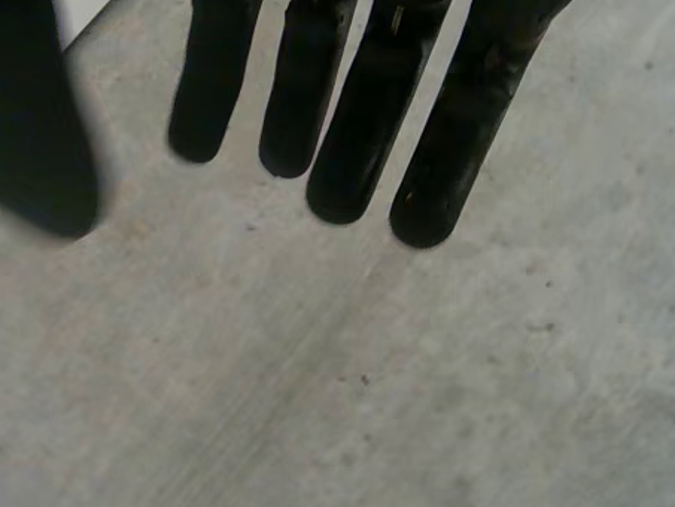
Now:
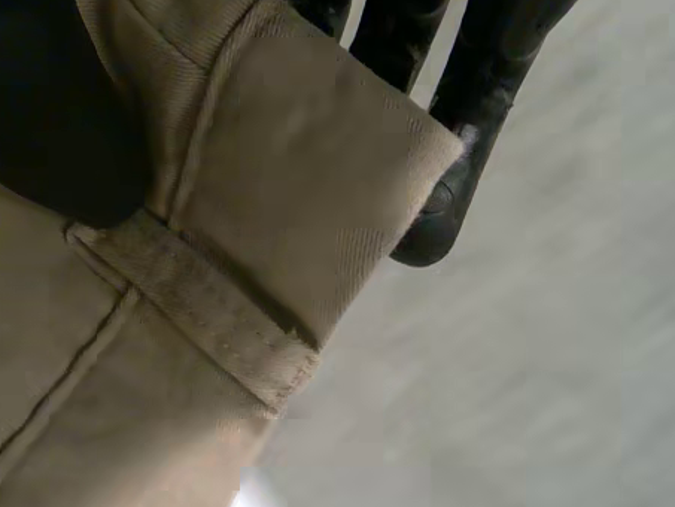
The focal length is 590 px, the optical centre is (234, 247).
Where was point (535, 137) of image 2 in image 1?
[422, 461]
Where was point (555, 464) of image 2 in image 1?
out of view
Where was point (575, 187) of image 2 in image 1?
[468, 505]
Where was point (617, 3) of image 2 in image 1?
[458, 335]
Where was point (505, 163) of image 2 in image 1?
[402, 488]
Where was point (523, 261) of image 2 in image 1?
out of view
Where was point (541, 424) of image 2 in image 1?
out of view
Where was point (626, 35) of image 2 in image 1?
[472, 361]
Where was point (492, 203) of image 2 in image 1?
out of view
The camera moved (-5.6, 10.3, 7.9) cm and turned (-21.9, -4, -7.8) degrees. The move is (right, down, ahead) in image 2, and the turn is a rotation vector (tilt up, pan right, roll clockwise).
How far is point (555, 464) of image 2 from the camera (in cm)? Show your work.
Same point in image 1: out of view, so can't triangulate
Depth by eye ≈ 48.3 cm
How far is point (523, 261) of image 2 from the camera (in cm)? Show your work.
Same point in image 1: out of view, so can't triangulate
Depth by eye ≈ 50.1 cm
